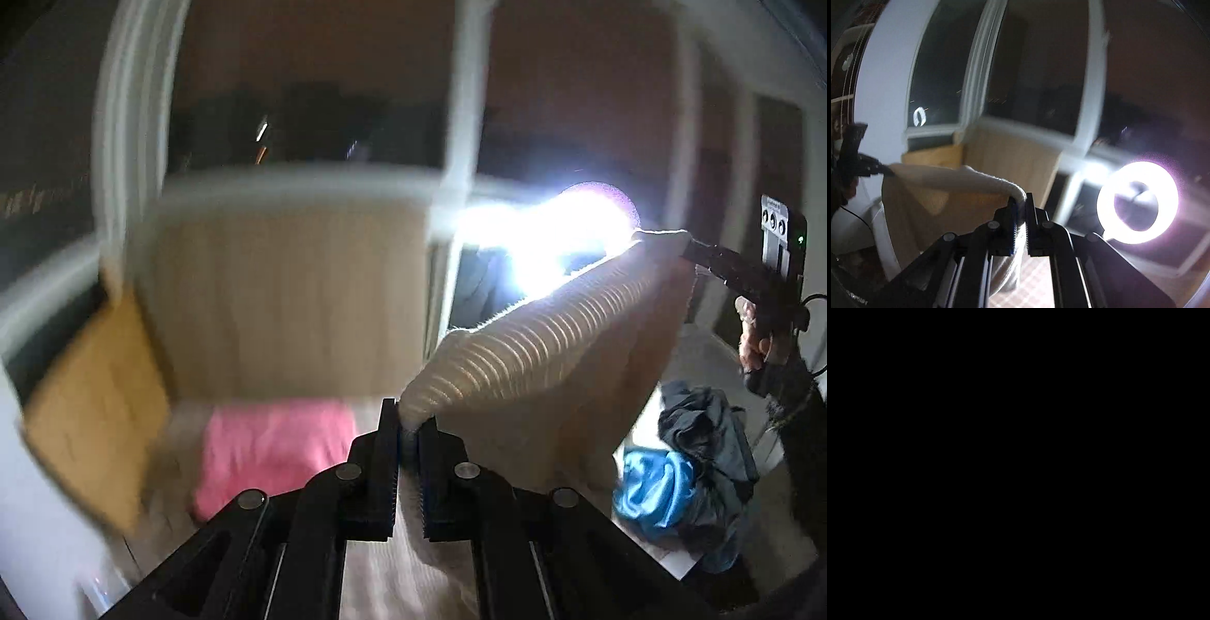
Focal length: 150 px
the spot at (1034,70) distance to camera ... 24.2 inches
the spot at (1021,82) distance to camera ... 26.2 inches
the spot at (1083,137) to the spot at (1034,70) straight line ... 15.9 inches
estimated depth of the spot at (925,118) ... 25.9 inches
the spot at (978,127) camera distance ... 33.7 inches
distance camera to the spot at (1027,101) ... 25.9 inches
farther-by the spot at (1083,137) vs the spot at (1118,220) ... 5.6 inches
